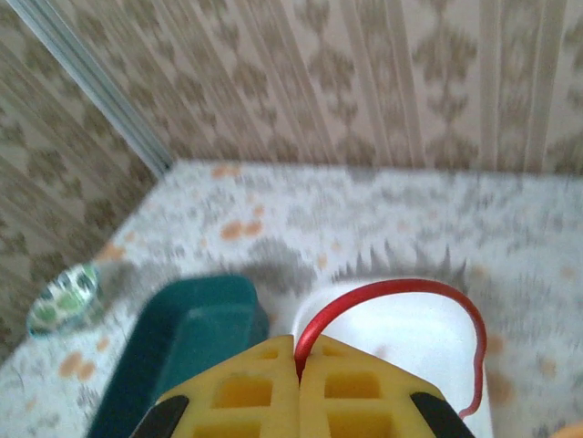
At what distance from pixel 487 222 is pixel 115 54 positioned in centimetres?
66.8

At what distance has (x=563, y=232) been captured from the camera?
375 mm

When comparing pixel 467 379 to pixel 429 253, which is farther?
pixel 429 253

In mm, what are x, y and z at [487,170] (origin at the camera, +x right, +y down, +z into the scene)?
(261, -65, 475)

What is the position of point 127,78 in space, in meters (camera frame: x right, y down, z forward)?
(-0.319, -0.270, 0.677)

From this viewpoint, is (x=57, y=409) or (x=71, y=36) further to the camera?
(x=71, y=36)

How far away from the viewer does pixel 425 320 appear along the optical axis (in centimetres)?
35.7

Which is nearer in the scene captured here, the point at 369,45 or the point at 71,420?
the point at 369,45

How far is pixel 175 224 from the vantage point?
0.649 meters

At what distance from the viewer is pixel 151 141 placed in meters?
0.804

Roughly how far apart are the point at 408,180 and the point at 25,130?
2.165ft

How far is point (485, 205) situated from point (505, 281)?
10.7cm

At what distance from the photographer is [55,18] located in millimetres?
617

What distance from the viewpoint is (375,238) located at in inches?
18.19

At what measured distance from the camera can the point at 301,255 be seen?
0.489 metres

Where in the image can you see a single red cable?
(401, 284)

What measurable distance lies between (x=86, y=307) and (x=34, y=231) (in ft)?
0.836

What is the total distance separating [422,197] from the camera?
477 mm
